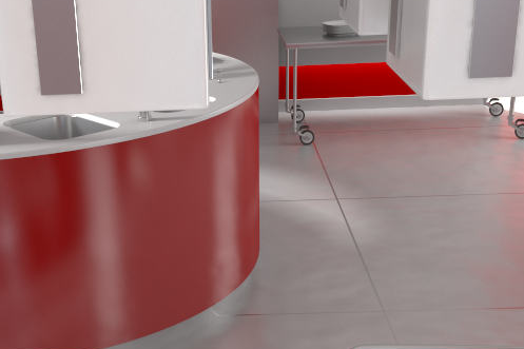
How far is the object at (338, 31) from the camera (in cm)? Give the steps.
Endpoints: (323, 34), (355, 33)
Actual span ~ 21.6 cm
Span in pixels = sqrt((355 - 323)**2 + (34 - 33)**2) = 32 px
Focal length ~ 930 px
Depth = focal length * actual span / span in pixels = 930 * 21.6 / 32 = 627.8 cm
